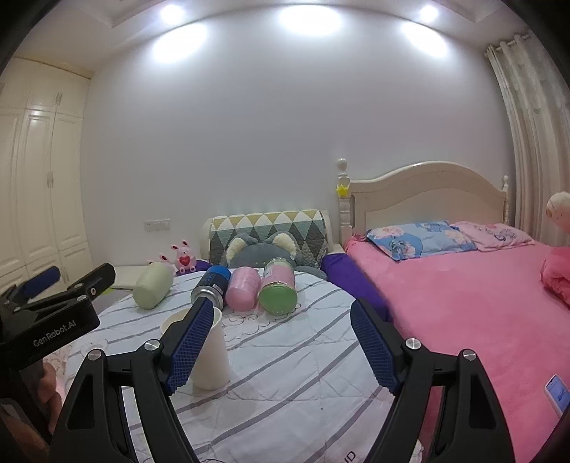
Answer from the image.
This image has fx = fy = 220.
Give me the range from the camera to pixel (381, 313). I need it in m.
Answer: 0.61
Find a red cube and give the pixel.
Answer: can't see any red cube
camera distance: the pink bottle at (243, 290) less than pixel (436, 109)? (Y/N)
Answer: Y
